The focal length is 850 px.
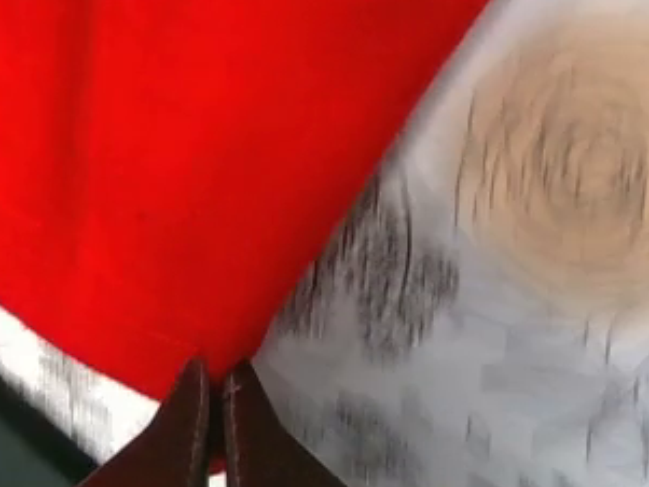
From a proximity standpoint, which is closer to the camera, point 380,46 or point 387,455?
point 380,46

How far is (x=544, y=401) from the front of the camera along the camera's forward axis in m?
0.13

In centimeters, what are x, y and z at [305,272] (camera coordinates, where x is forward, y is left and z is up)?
(14.2, 0.4, -0.5)

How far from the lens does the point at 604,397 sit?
127 millimetres

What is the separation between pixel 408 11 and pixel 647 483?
0.08 metres

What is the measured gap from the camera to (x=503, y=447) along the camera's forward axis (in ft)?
0.45

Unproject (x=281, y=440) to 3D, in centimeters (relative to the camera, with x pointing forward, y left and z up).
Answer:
(10.3, 0.5, -2.4)

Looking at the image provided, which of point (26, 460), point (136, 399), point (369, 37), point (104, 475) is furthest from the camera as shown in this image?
point (26, 460)

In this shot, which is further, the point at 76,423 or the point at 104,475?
the point at 76,423

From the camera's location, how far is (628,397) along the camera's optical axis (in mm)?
126

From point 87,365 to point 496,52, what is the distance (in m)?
0.10

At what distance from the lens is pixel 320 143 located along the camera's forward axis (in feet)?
0.42

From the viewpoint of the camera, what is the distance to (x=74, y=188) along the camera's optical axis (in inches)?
5.87

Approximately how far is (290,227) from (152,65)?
34 mm

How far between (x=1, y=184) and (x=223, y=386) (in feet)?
0.21

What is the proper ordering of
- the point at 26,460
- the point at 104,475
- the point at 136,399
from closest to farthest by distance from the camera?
the point at 104,475 → the point at 136,399 → the point at 26,460

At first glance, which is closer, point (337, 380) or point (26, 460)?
point (337, 380)

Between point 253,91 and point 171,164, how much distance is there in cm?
2.0

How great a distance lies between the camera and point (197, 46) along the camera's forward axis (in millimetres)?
128

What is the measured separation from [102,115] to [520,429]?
85 mm

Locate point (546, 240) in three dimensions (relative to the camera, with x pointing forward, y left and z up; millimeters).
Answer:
(124, -31, 0)

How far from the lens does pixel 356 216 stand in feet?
0.45

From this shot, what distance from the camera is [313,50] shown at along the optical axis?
0.400 ft
